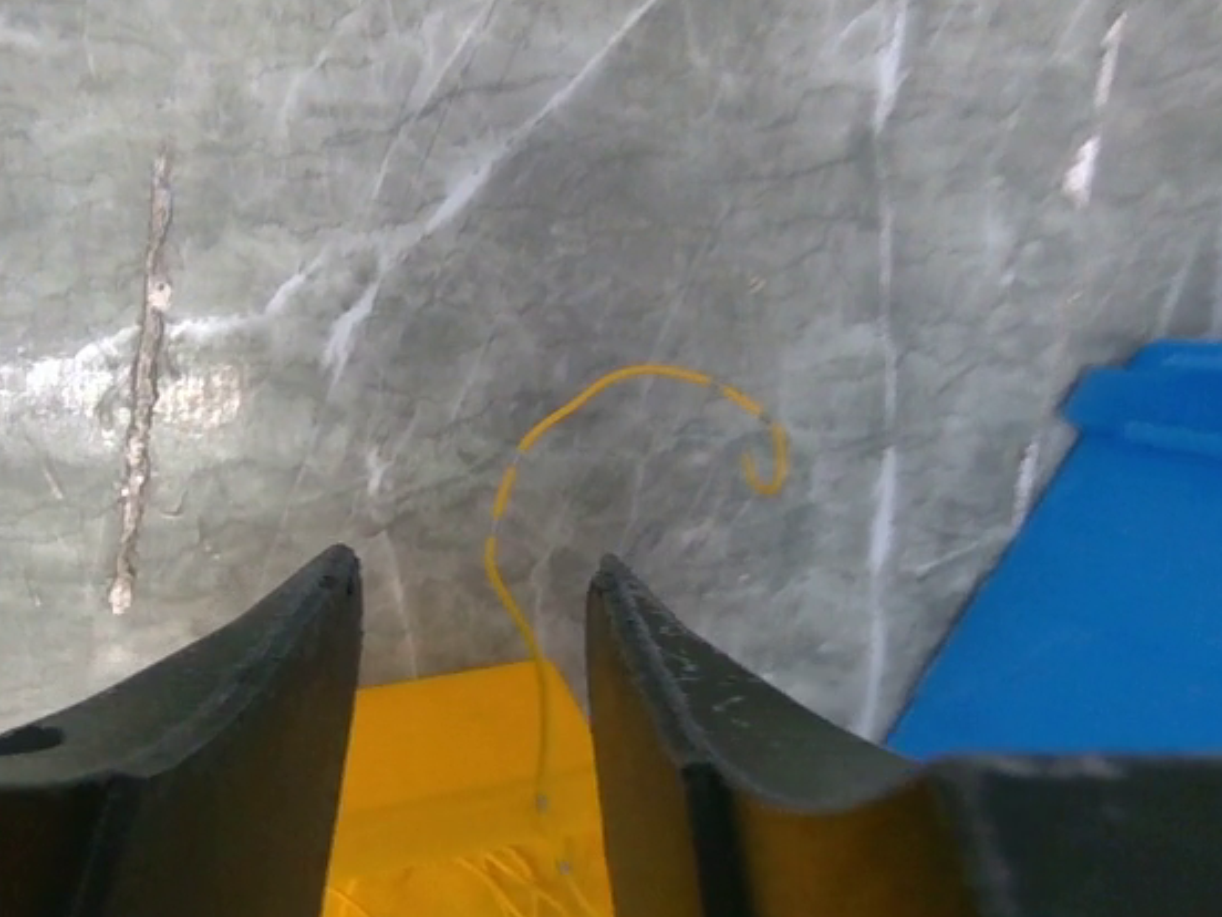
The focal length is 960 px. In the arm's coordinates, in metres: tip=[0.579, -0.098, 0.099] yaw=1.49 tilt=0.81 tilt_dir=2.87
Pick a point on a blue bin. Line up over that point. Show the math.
Blue bin: at (1209, 614)
Going straight down, the gripper lands at: (423, 498)
Gap right in the image ≈ 0.151 m
Gap up in the image ≈ -0.016 m
Image right, in the arm's axes = (cos(yaw), sin(yaw)) = (cos(1.49), sin(1.49)) = (0.081, 0.997)
Image up, in the arm's axes = (-sin(yaw), cos(yaw)) = (-0.997, 0.081)
Move = gap right · image right + gap up · image up = 0.151 · (0.081, 0.997) + (-0.016) · (-0.997, 0.081) = (0.028, 0.149) m
Goal = tip + move = (0.579, -0.098) + (0.028, 0.149) = (0.607, 0.051) m
Distance to move = √(0.028² + 0.149²) = 0.152 m
Lined up to begin with (within 0.02 m)? 0.152 ≥ 0.02, so no
